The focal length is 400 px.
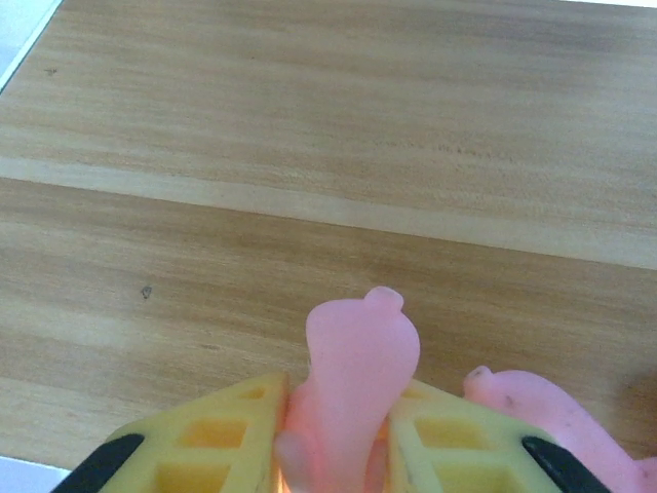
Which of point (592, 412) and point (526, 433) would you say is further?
point (592, 412)

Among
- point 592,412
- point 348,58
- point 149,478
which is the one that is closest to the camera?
point 149,478

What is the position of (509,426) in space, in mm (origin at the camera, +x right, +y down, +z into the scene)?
(30, 30, 66)

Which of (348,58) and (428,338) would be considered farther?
(348,58)

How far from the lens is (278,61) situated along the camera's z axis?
0.509ft

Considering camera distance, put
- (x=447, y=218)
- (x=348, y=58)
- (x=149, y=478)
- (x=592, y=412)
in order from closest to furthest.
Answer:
(x=149, y=478) < (x=592, y=412) < (x=447, y=218) < (x=348, y=58)

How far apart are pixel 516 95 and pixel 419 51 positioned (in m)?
0.040

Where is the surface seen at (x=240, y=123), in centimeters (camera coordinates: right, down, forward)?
(-3.0, -4.4, 14.3)

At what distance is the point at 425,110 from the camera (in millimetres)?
143

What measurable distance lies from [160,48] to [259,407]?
0.149 meters

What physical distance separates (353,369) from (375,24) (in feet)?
0.459

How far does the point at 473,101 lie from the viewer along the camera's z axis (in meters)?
0.144

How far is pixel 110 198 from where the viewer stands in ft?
0.432

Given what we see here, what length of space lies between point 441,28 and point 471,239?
0.093 metres

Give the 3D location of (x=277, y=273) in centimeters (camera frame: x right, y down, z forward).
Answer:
(-1.4, 0.8, 11.9)

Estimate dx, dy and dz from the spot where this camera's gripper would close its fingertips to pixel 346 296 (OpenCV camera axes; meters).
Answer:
(0.004, -0.019, 0.022)

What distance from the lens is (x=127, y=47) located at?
16.1 centimetres

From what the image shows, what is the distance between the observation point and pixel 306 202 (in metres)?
0.129

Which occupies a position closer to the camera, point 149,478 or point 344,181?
point 149,478

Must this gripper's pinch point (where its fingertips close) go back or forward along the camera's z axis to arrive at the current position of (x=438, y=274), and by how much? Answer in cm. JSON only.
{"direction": "forward", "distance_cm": 2.4}

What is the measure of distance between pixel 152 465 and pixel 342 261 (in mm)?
75

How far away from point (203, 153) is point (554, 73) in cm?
13.1

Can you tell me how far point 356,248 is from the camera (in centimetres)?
12.2

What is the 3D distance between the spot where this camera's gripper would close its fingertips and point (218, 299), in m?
0.044

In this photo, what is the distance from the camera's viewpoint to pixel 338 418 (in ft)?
0.254

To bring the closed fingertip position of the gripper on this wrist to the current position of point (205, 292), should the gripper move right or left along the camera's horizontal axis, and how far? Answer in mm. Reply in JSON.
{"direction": "left", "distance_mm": 37}

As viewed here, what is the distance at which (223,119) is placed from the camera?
0.472 ft
